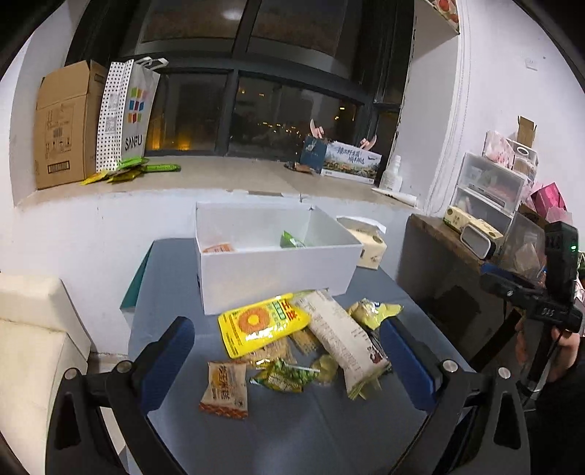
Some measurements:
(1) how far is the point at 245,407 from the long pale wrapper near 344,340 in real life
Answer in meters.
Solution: 0.151m
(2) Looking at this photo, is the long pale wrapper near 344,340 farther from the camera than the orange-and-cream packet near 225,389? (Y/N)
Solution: Y
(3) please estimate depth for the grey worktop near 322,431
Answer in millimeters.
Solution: 206mm
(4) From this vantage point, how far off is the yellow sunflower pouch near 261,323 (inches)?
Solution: 11.9in
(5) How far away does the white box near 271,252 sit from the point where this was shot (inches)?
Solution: 12.5in
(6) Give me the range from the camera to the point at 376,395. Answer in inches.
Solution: 10.1in
